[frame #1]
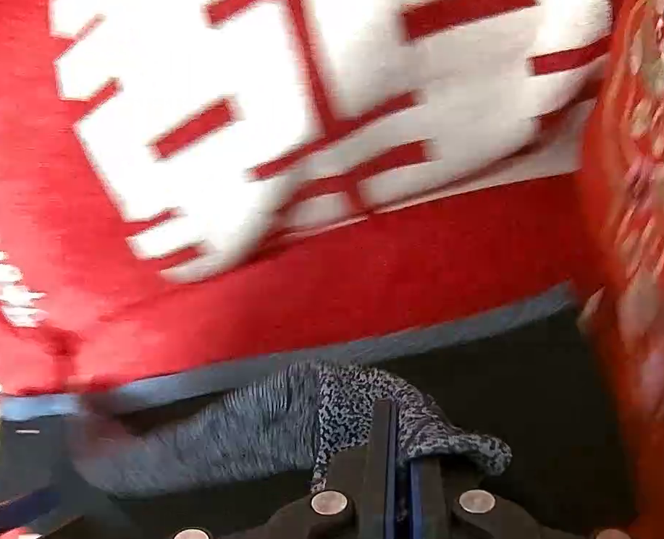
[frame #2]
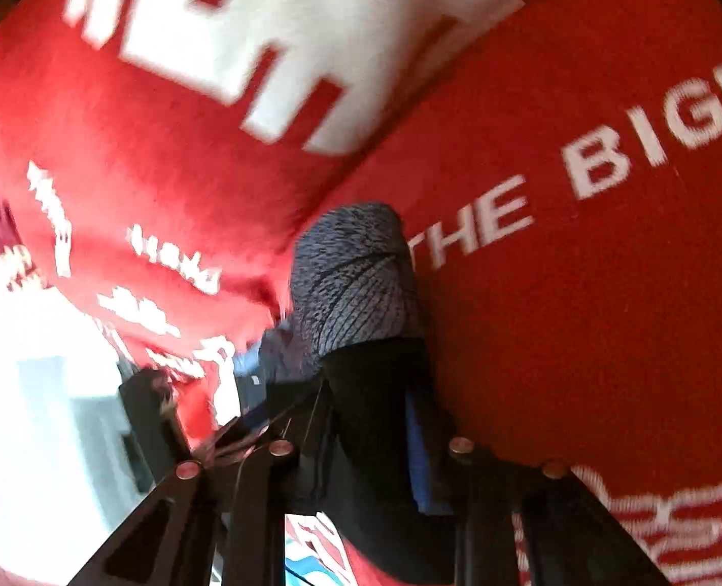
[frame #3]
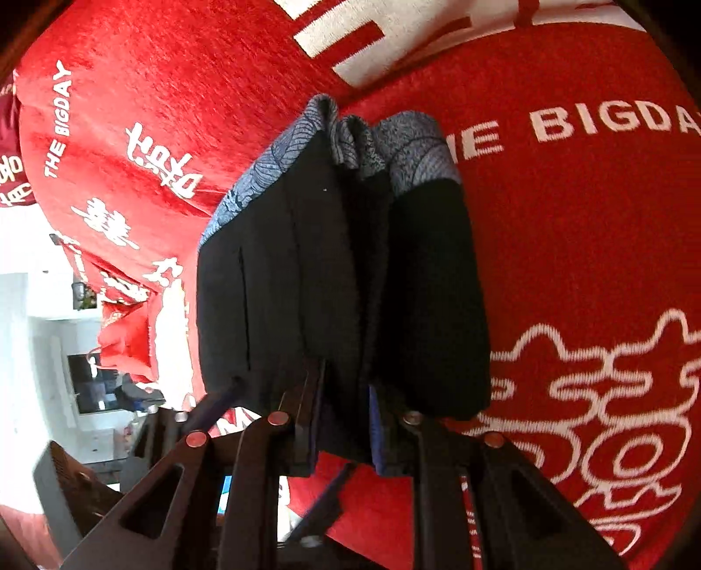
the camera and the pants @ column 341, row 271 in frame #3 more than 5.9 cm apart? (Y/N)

Y

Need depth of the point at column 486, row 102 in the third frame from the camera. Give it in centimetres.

11.4

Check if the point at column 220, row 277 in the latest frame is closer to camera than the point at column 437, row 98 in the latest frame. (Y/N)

N

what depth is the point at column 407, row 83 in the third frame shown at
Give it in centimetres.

15.5

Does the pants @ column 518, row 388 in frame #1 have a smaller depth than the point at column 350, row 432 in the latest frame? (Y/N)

N

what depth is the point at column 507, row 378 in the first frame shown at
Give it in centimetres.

23.0

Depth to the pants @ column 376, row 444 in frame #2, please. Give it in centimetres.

9.7

